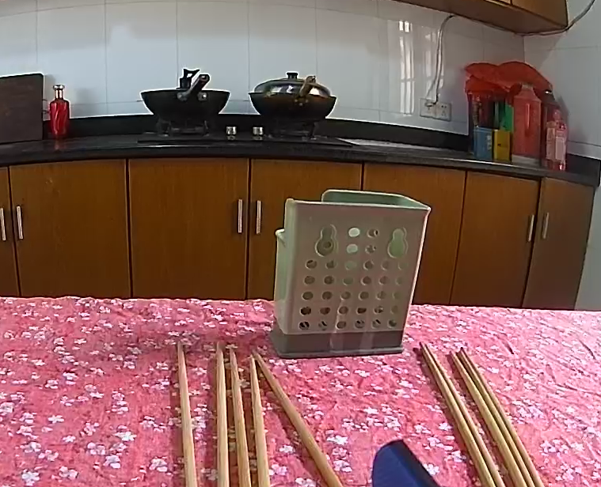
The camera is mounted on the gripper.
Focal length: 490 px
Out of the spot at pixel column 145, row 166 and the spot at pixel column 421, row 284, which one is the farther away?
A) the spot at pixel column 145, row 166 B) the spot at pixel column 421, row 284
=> B
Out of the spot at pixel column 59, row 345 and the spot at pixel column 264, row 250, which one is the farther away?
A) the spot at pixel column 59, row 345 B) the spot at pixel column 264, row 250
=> B
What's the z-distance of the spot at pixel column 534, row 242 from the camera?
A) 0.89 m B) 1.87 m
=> B
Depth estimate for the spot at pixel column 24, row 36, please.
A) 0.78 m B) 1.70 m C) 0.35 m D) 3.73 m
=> B
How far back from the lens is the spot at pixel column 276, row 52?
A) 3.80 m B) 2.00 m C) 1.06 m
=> B
